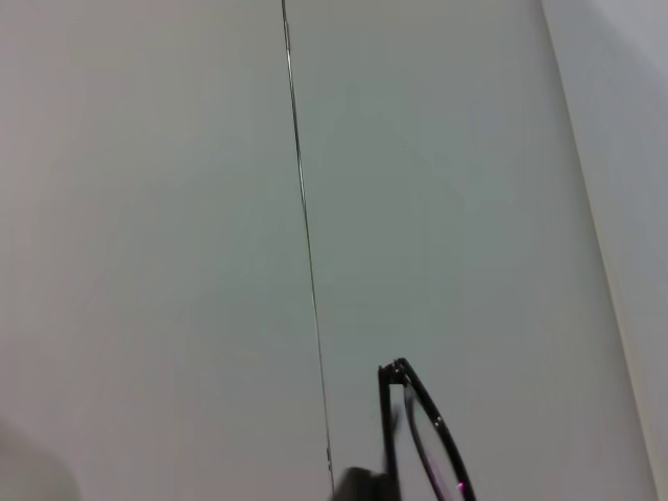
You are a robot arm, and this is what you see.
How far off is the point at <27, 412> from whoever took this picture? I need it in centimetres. 74.7 centimetres.
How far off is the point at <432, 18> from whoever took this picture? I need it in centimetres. 87.8 centimetres.
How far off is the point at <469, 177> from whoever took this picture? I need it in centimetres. 83.9 centimetres.
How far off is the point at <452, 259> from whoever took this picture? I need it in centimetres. 82.0 centimetres.
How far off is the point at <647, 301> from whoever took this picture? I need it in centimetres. 78.1 centimetres.
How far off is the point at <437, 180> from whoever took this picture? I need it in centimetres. 83.6 centimetres.
